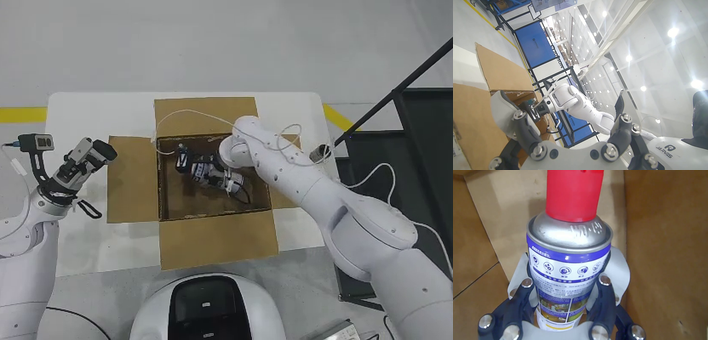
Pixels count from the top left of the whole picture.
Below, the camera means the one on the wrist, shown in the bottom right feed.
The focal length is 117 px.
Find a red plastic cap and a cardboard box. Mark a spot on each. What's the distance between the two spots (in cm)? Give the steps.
Red plastic cap: pixel (574, 194), depth ≈ 6.3 cm
Cardboard box: pixel (665, 226), depth ≈ 8.4 cm
Gap across the image ≈ 7.2 cm
Depth gap = 8.4 − 6.3 = 2.1 cm
Straight-line distance = √(gap across the image² + depth gap²) = √(7.2² + 2.1²) = 7.5 cm
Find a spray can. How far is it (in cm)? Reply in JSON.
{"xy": [568, 243], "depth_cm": 6.8}
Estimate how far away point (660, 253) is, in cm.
9.5
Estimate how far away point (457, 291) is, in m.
0.133
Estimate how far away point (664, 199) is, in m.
0.080
